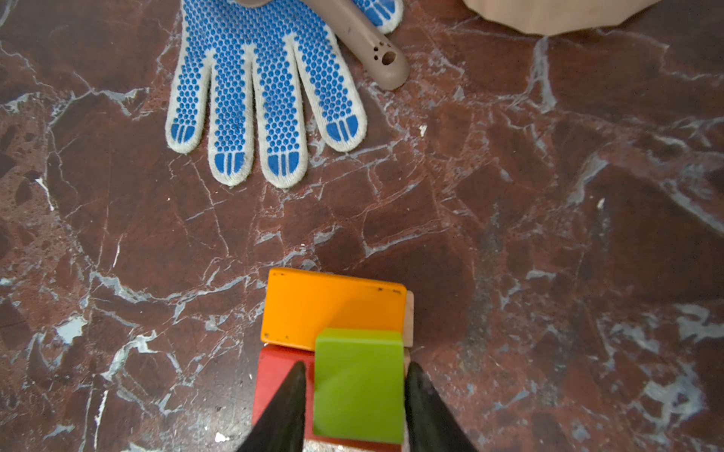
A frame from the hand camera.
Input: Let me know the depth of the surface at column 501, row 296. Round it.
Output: 14 cm
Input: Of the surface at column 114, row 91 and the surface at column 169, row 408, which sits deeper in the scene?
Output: the surface at column 114, row 91
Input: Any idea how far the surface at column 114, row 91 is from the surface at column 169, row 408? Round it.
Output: 20 cm
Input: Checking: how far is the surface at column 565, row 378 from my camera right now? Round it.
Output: 13 cm
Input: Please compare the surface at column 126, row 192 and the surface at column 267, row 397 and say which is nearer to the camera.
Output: the surface at column 267, row 397
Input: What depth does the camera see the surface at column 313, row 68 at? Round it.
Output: 16 cm
